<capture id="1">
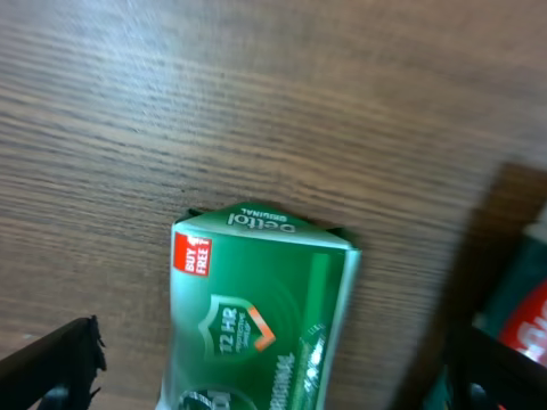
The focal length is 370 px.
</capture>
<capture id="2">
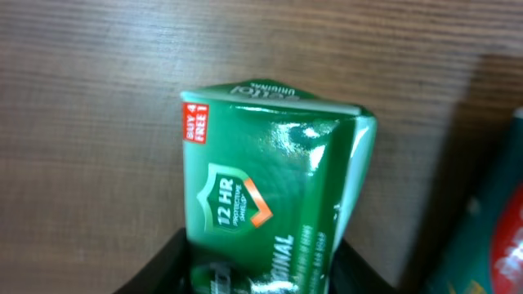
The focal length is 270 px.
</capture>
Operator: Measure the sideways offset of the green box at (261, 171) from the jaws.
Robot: 0.001 m to the right
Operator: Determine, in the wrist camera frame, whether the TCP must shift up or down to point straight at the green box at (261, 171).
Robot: up
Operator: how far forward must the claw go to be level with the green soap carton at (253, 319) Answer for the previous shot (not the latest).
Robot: 0.013 m
